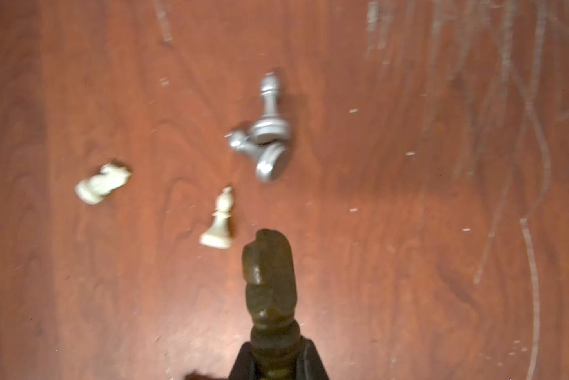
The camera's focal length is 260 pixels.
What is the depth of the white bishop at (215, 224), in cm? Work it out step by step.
Physical size ~ 3.2 cm
Edge pixels: (215, 247), (217, 197)
Apparent size = sqrt((217 - 215)**2 + (247 - 197)**2) = 50 px
Depth = focal length * physical size / apparent size = 260 * 3.2 / 50 = 16.6 cm
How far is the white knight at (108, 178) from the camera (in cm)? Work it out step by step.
Physical size ~ 4.1 cm
Edge pixels: (80, 198), (125, 167)
Apparent size = sqrt((125 - 80)**2 + (198 - 167)**2) = 55 px
Depth = focal length * physical size / apparent size = 260 * 4.1 / 55 = 19.4 cm
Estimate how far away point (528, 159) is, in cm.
15.3
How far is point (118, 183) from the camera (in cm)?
19.2
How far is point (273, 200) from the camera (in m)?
0.178
